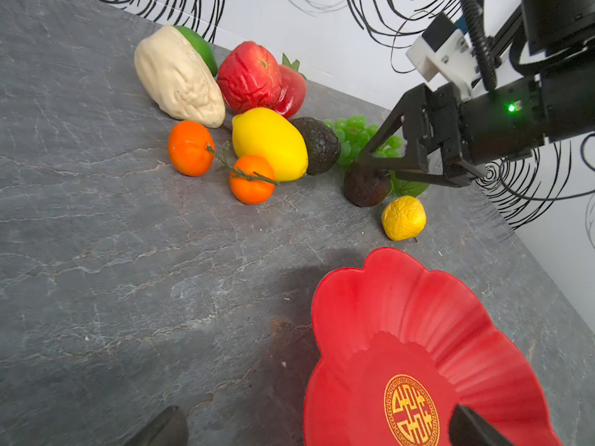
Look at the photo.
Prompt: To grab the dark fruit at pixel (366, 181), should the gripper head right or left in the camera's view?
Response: right

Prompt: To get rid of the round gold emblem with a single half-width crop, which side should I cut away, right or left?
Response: right

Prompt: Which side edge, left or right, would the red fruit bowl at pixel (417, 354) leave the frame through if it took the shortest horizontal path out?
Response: right

